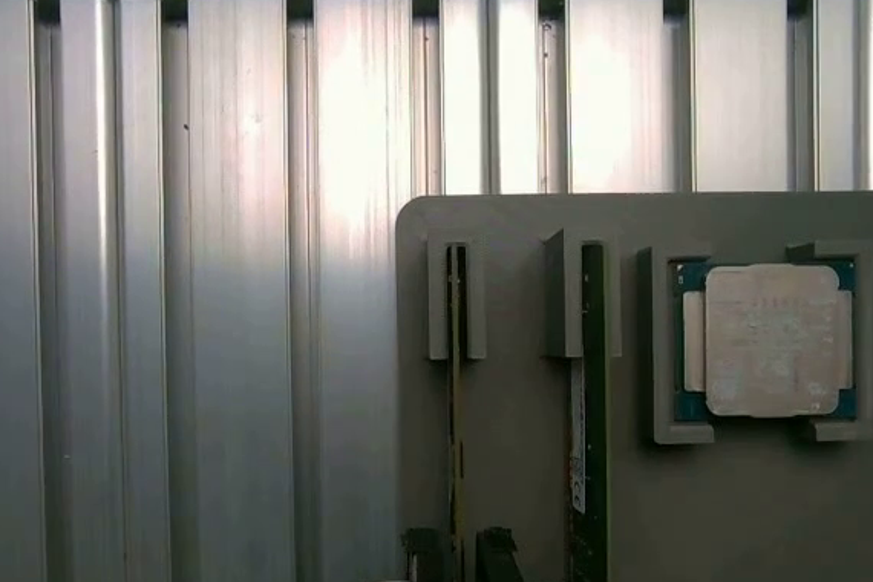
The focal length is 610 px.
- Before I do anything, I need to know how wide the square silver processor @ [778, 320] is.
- About 4.3 cm.
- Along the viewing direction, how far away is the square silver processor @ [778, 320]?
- 16.9 cm.
